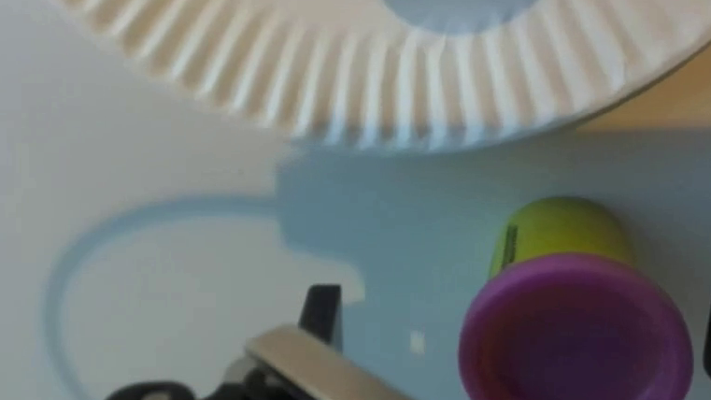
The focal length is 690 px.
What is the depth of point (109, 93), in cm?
20.6
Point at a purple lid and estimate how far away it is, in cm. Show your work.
Location: (575, 354)
Edges: (459, 354), (691, 354)
Size in the image = 691 − 459 = 232 px
Actual size ≈ 5.1 cm
Distance from the camera = focal length × actual size ÷ size in the image = 690 × 5.1 ÷ 232 = 15.2 cm
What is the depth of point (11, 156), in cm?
22.2
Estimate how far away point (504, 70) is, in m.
0.169
